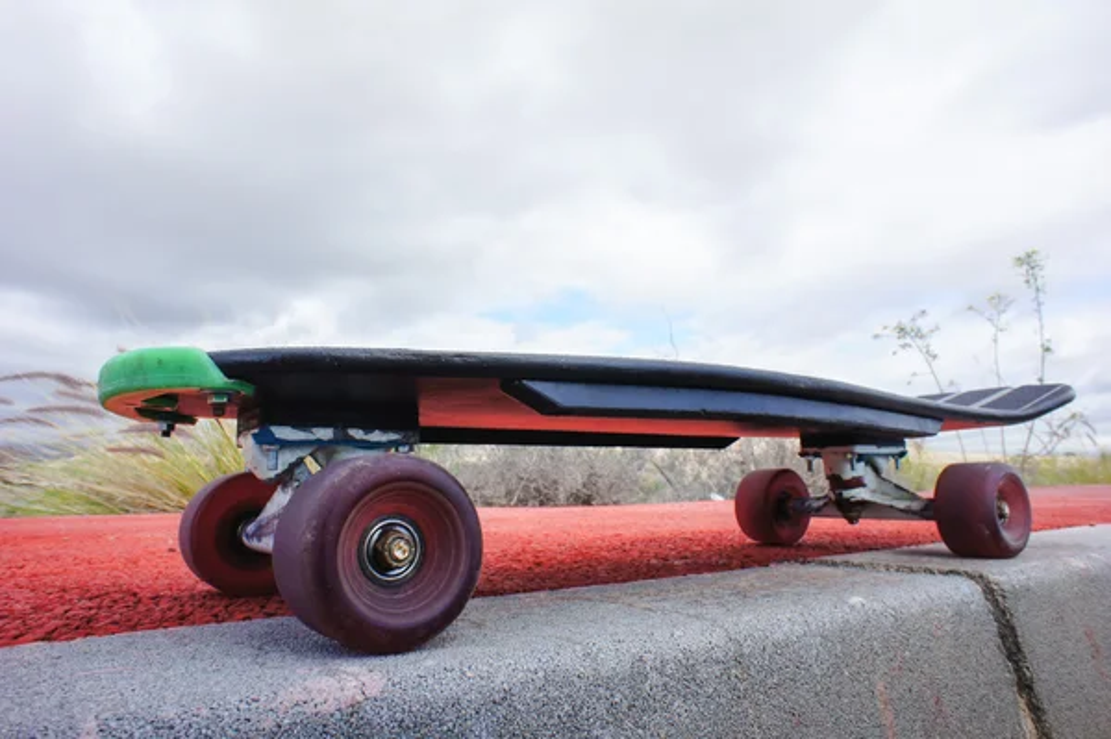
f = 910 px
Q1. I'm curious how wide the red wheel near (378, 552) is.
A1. ~67 mm

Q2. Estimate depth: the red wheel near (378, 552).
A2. ~316 mm

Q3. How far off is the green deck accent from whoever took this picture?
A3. ~328 mm

